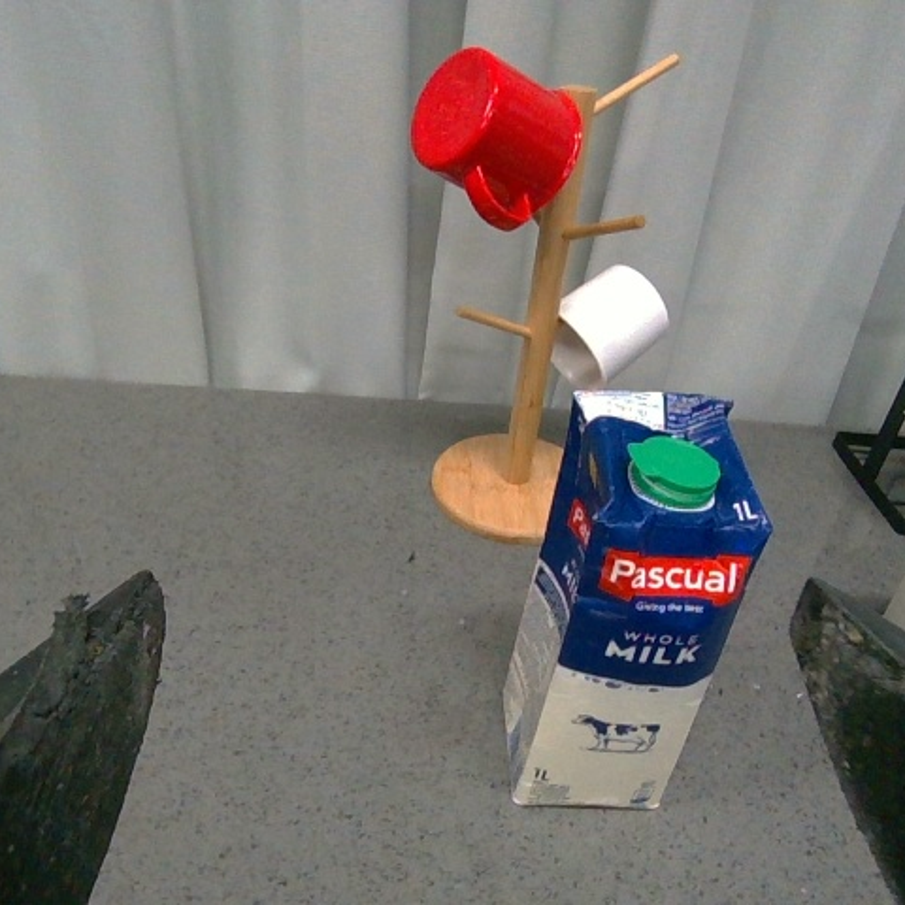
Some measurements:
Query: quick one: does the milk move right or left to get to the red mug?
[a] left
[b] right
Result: a
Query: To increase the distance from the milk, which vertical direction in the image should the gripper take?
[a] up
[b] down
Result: a
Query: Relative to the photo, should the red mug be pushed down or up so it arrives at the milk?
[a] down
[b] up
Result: a
